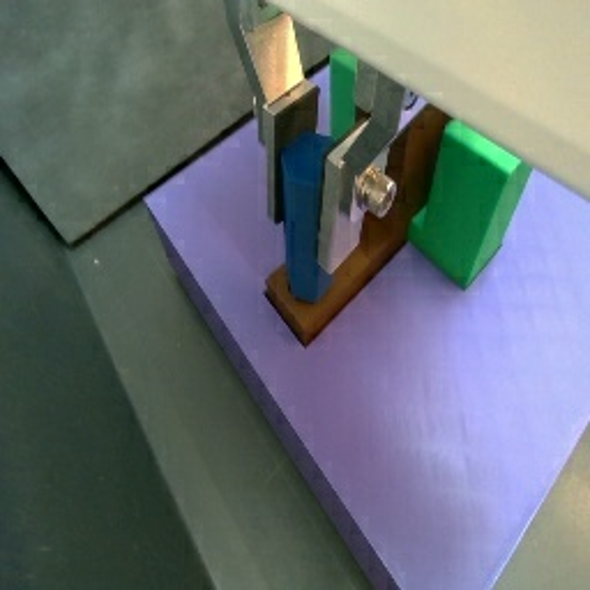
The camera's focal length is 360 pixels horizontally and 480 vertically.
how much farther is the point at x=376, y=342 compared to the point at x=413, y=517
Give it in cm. approximately 3.5 cm
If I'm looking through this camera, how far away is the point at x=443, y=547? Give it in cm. approximately 13.0 cm
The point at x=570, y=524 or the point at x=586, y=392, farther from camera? the point at x=570, y=524
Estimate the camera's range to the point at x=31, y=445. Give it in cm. approximately 13.8 cm
